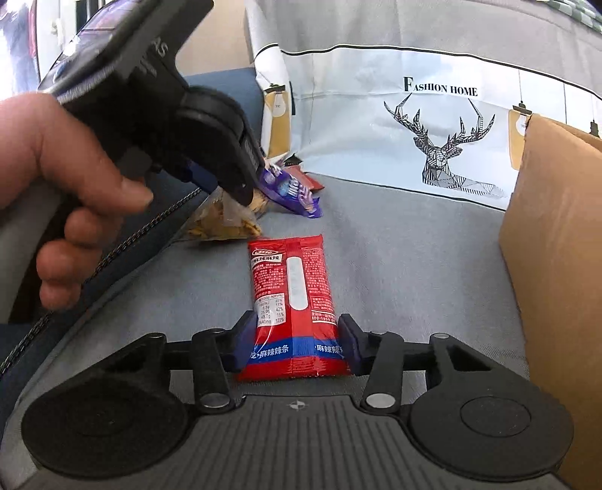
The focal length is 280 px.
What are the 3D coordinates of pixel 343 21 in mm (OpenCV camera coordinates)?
(79, -408, 366)

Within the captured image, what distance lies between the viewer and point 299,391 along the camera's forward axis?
12.2cm

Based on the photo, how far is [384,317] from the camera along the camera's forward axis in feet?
0.563

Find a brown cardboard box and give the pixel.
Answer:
(556, 241)

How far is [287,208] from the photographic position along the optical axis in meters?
0.271

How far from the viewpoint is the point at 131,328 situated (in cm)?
16.8

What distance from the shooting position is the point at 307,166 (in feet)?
1.352

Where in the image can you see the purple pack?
[292,192]

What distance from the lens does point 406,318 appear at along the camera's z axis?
0.169 meters

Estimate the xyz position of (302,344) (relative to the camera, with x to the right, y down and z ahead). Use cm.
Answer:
(0.2, 4.2, 12.7)

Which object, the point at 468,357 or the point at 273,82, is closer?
the point at 468,357

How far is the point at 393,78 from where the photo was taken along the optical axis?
38.5 centimetres

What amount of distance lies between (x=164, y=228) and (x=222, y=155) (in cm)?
15.0

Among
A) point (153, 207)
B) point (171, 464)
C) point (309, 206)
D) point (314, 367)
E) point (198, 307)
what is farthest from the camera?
point (309, 206)

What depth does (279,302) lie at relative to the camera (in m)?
0.145

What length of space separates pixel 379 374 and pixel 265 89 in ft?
1.324

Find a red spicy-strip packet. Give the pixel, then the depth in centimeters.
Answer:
(292, 297), 14.7 centimeters

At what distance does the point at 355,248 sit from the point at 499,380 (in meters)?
0.181

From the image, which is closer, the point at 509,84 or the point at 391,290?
the point at 391,290

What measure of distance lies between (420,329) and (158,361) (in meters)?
0.149
